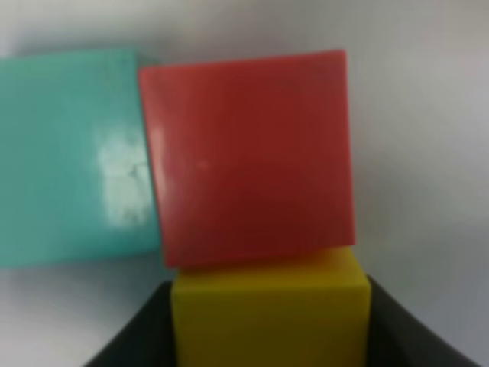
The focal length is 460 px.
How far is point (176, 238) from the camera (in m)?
0.10
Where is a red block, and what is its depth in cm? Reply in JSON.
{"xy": [247, 157], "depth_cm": 9.3}
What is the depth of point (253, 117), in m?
0.09
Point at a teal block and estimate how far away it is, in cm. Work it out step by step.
Location: (73, 153)
Edges: (59, 54), (80, 259)
Size in the image = √((80 - 59)² + (259 - 54)²) = 206 px
Actual size ≈ 4.4 cm
Depth = focal length × actual size / size in the image = 460 × 4.4 / 206 = 9.8 cm
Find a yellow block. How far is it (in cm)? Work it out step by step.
Location: (271, 313)
Edges: (172, 306), (370, 306)
Size in the image = 370 - 172 = 198 px
Actual size ≈ 4.2 cm
Depth = focal length × actual size / size in the image = 460 × 4.2 / 198 = 9.8 cm
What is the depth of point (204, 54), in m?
0.12
